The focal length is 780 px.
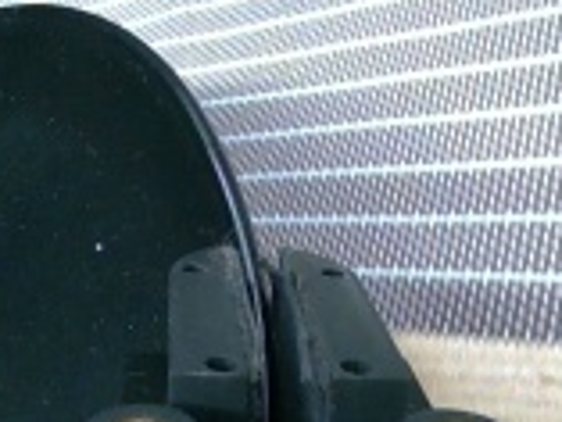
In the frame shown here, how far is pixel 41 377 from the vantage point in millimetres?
178

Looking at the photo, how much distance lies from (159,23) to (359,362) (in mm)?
201

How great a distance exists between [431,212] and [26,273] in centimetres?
10.0

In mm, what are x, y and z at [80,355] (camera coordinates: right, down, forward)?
(-47, 34, 175)

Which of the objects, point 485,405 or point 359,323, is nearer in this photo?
point 359,323

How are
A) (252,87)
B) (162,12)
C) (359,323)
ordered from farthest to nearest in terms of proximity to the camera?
(162,12)
(252,87)
(359,323)

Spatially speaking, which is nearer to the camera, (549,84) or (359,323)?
(359,323)

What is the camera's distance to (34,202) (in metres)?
0.201

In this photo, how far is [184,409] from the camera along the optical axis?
0.256 ft

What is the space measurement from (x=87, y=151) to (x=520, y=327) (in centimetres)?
11.1

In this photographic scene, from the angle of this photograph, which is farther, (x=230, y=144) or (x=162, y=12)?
(x=162, y=12)

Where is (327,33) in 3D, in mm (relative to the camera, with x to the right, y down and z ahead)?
(12, -47, 215)

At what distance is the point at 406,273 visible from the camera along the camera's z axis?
0.550ft

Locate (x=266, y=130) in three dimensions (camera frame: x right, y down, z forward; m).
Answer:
(-0.004, -0.021, 0.209)

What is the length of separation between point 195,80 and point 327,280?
0.146m

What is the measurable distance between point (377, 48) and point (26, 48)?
8.9cm

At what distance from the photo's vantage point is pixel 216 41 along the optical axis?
0.783 ft

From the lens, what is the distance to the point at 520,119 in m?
0.172

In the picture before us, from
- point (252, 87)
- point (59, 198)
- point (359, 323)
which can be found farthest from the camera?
point (252, 87)

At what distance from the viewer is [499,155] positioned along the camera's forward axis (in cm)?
17.1

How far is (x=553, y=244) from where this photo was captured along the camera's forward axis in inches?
6.11

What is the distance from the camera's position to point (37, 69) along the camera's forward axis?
200 millimetres
